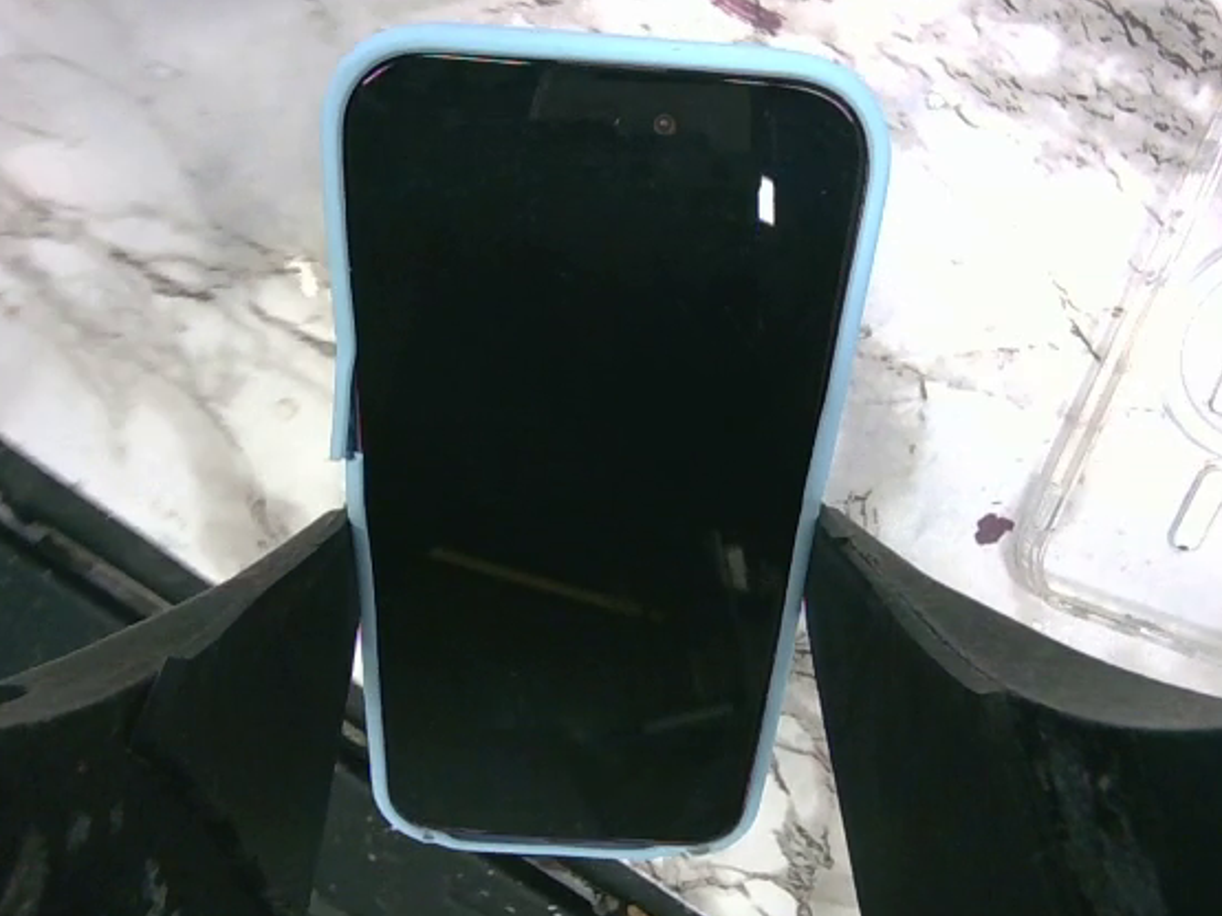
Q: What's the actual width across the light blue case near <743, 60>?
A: Around 7.4 cm across.
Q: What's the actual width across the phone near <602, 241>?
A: Around 7.4 cm across.
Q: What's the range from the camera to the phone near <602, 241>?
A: About 11.6 cm.
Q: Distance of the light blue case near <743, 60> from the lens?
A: It's about 10.7 cm away.
